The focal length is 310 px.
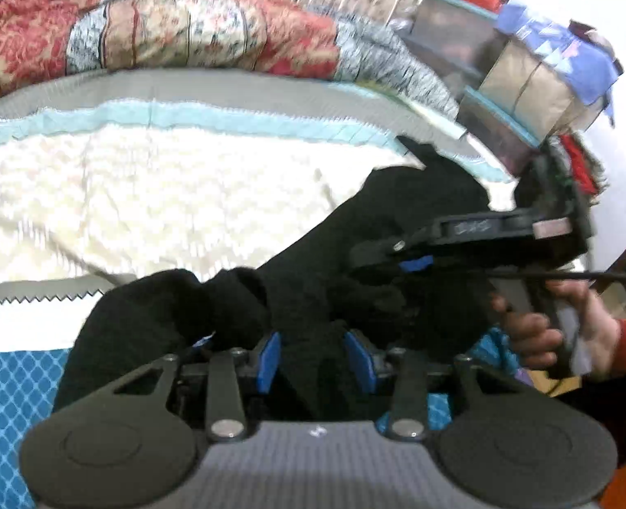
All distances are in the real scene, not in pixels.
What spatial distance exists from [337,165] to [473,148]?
58.7cm

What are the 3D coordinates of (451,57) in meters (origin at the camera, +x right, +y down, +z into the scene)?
(0.583, -0.847, 0.995)

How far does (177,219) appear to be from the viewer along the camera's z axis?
10.17 inches

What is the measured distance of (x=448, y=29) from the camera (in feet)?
3.187

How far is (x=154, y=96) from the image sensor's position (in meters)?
0.398

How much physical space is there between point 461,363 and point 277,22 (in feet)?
2.381

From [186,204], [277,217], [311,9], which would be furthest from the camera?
[311,9]

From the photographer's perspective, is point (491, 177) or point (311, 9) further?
point (311, 9)

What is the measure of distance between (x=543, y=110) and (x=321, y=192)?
895 millimetres

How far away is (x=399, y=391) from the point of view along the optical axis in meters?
0.072

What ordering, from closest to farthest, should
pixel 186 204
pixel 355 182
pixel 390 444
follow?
pixel 390 444 < pixel 186 204 < pixel 355 182

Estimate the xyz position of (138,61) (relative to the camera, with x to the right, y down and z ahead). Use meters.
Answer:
(-0.344, -0.382, 0.435)

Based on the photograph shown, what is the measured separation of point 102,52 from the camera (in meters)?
0.375

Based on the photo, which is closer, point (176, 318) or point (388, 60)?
point (176, 318)

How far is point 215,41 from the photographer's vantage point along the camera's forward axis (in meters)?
0.487

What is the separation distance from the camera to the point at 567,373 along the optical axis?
146 mm

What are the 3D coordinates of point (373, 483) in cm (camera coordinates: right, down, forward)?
(1.1, 4.0, 4.2)

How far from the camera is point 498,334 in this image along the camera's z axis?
11.12 inches

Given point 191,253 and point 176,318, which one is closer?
point 176,318

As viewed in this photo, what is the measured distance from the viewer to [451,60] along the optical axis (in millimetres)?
991

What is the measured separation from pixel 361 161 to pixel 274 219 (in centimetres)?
21.1

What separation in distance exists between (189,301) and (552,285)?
9.36 inches

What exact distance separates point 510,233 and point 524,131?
0.937m
